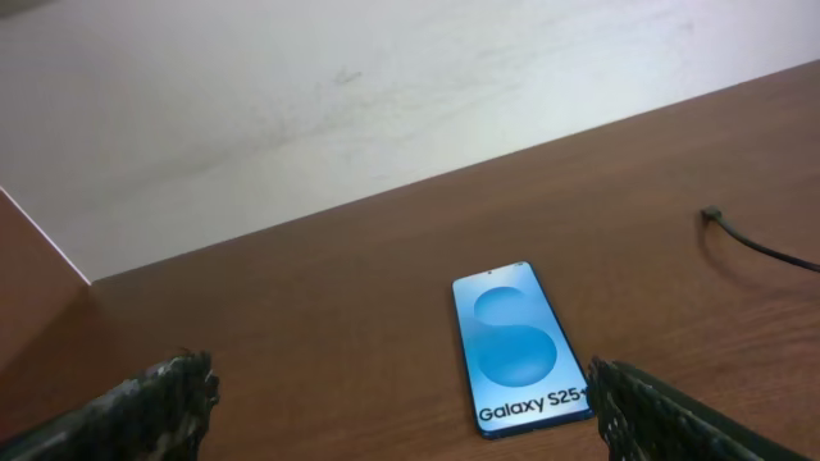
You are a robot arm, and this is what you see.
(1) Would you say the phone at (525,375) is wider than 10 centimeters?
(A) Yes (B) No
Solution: (B)
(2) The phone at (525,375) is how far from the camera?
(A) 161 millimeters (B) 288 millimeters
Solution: (B)
